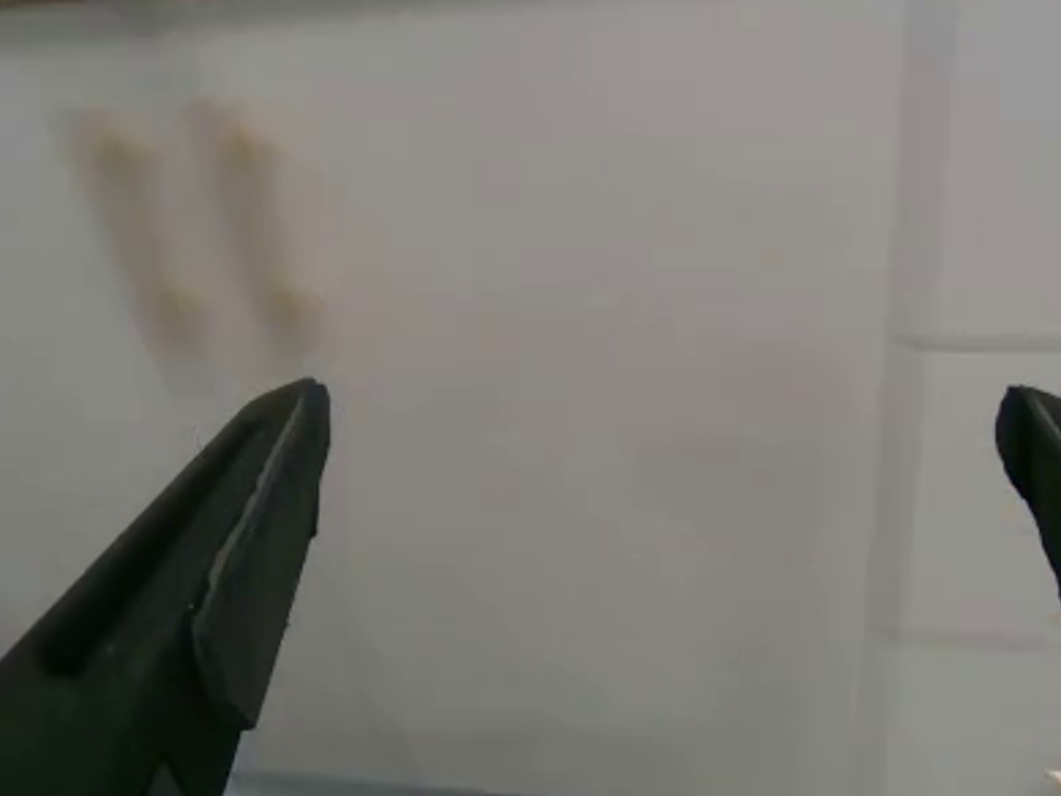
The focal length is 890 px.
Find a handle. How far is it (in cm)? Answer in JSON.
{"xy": [121, 156], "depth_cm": 48.0}
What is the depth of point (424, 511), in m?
0.581
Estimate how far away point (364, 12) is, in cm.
41.5
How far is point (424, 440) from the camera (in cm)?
54.9
